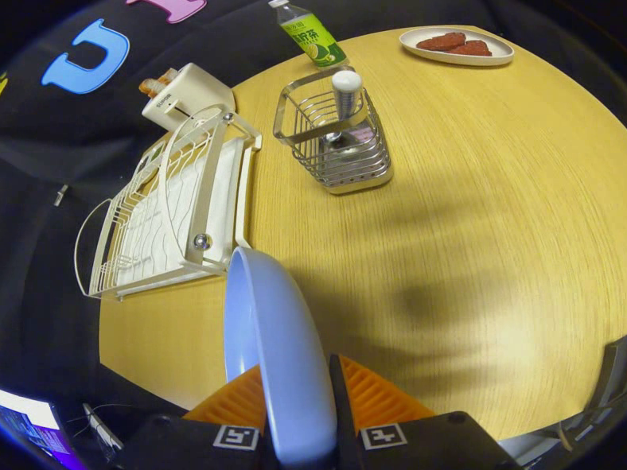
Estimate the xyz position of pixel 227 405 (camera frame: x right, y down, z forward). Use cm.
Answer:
(-3.3, 7.4, 7.5)

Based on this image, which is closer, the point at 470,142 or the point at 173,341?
the point at 470,142

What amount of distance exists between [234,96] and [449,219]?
0.58m

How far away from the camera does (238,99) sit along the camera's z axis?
0.50m

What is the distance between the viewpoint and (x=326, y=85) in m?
0.36

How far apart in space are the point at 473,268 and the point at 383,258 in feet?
0.24

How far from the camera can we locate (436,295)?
0.558 feet

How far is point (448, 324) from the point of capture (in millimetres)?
156

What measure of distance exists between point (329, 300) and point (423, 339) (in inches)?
3.39

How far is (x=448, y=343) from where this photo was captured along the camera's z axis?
0.15 metres

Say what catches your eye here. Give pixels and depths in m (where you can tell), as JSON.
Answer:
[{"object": "green bottle", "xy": [311, 36]}, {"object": "spoon", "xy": [345, 94]}, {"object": "plate", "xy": [274, 336]}, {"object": "wire basket", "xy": [337, 141]}, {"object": "white box", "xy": [186, 95], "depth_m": 0.356}, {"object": "dish rack", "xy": [170, 209]}]

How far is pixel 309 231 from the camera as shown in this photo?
0.25 m

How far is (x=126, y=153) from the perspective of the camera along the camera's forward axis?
30.56 inches

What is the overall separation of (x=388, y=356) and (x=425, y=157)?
203 millimetres

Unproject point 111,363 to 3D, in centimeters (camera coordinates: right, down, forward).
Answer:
(-44.8, 30.8, 37.3)

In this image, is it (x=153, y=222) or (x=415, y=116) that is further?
(x=153, y=222)

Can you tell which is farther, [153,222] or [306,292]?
[153,222]

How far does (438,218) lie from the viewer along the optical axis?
0.19 metres
